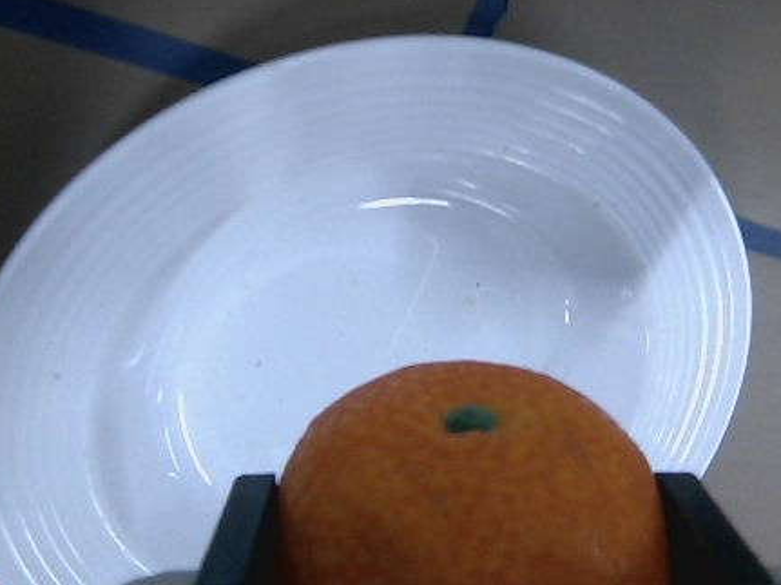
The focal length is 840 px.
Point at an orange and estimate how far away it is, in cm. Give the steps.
Location: (468, 504)
Opposite edges: (279, 502), (658, 502)
Size in the image = 658 − 279 = 379 px
Physical size ≈ 6.5 cm
Depth = focal length × physical size / size in the image = 840 × 6.5 / 379 = 14.4 cm
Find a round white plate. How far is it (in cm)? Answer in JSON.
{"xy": [350, 210], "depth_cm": 22.7}
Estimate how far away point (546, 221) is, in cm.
24.0
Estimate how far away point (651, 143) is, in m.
0.22
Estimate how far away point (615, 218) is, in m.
0.23
